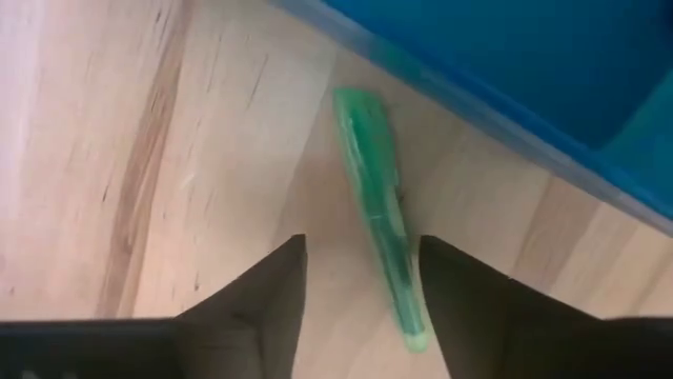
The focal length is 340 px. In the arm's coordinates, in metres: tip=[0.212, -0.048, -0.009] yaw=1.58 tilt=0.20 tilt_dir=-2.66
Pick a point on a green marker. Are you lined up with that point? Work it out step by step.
Green marker: pixel (381, 212)
Where the gripper would land: (366, 243)
Offset right in the picture ≈ 0.004 m
Offset up in the picture ≈ 0.012 m
Picture right, in the arm's axes = (cos(yaw), sin(yaw)) = (cos(1.58), sin(1.58)) = (-0.009, 1.000)
Picture up, in the arm's axes = (-sin(yaw), cos(yaw)) = (-1.000, -0.009)
Move = offset right · picture right + offset up · picture up = 0.004 · (-0.009, 1.000) + 0.012 · (-1.000, -0.009) = (-0.012, 0.004) m
Goal = tip + move = (0.212, -0.048) + (-0.012, 0.004) = (0.200, -0.044) m
Distance to move = √((-0.012)² + 0.004²) = 0.013 m
Lined up (within 0.02 m)? 0.013 < 0.02, so yes
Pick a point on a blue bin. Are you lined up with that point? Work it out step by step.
Blue bin: pixel (547, 74)
Where the gripper would land: (366, 243)
Offset right in the picture ≈ 0.054 m
Offset up in the picture ≈ 0.055 m
Picture right, in the arm's axes = (cos(yaw), sin(yaw)) = (cos(1.58), sin(1.58)) = (-0.009, 1.000)
Picture up, in the arm's axes = (-sin(yaw), cos(yaw)) = (-1.000, -0.009)
Move = offset right · picture right + offset up · picture up = 0.054 · (-0.009, 1.000) + 0.055 · (-1.000, -0.009) = (-0.055, 0.054) m
Goal = tip + move = (0.212, -0.048) + (-0.055, 0.054) = (0.157, 0.006) m
Distance to move = √((-0.055)² + 0.054²) = 0.077 m
Lined up (within 0.02 m)? 0.077 ≥ 0.02, so no
